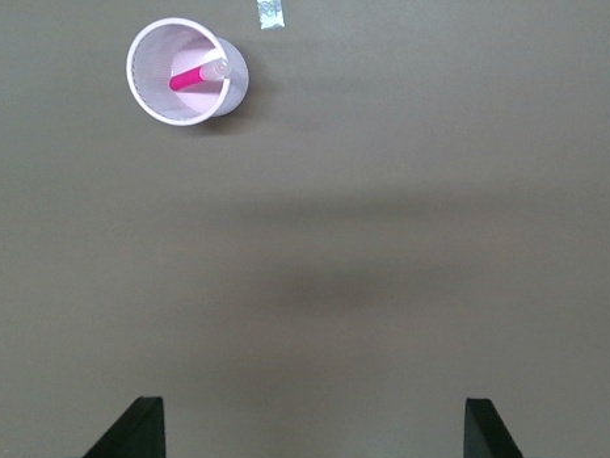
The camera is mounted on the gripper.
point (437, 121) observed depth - 0.529 m
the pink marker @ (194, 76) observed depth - 0.497 m
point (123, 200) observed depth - 0.587 m
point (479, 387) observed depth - 0.606 m
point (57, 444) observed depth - 0.683 m
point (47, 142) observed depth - 0.578 m
